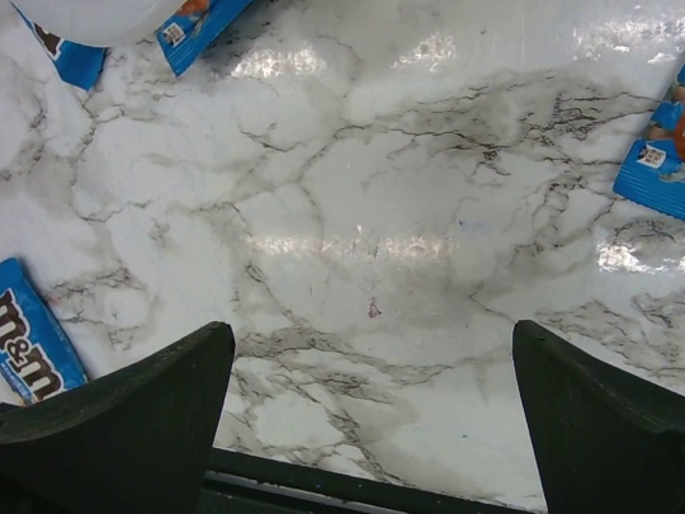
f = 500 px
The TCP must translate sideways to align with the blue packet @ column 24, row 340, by 22 centimeters left.
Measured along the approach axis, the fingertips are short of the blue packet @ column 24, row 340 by 9 centimeters.
